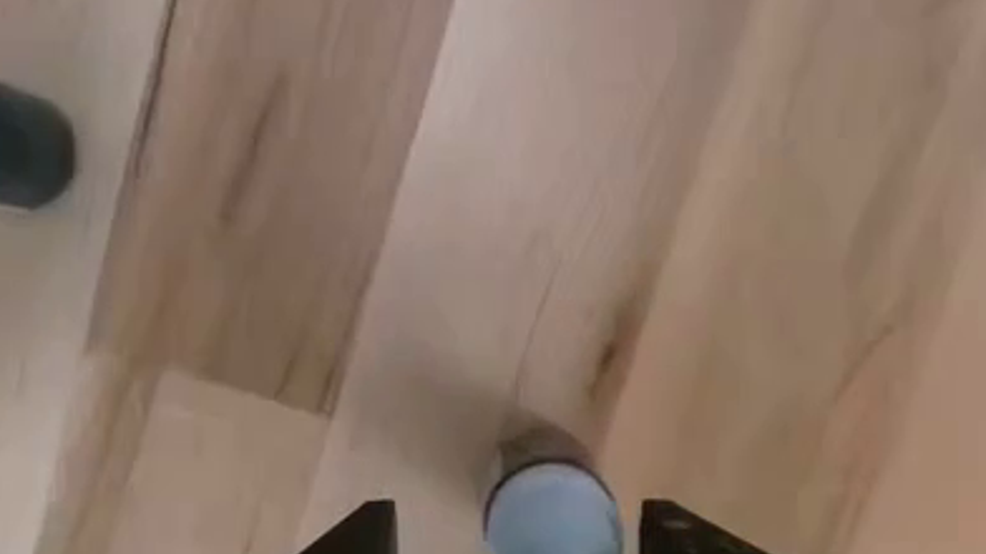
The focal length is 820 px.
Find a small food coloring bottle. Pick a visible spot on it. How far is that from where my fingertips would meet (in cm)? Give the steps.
Where the fingertips would meet: at (523, 531), depth ~ 10.9 cm
Small food coloring bottle: at (549, 537), depth ~ 10.1 cm
Ahead = object depth - fingertip depth = 10.1 - 10.9 = -0.8 cm
Right of the fingertips ~ 0.3 cm
Down from the fingertips ~ -0.1 cm
Distance = sqrt(ahead**2 + right**2 + down**2) = sqrt((-0.8)**2 + 0.3**2 + (-0.1)**2) = 0.9 cm
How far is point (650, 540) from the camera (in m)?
0.10
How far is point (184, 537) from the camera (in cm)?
14.0
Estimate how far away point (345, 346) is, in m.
0.13
